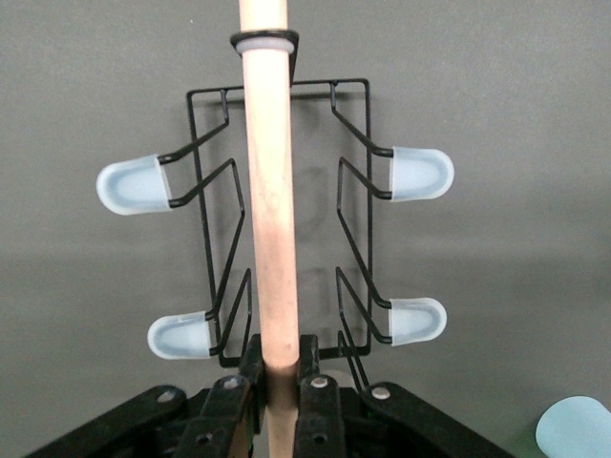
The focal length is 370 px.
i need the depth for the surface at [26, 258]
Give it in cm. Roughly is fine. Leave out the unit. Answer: 31
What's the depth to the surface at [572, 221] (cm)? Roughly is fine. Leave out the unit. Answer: 33
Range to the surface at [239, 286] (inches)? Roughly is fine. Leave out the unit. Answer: 13
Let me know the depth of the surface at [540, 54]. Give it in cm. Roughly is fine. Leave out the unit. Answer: 30
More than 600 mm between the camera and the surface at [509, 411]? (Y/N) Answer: N
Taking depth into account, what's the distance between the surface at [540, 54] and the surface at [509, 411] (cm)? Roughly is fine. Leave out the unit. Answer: 34
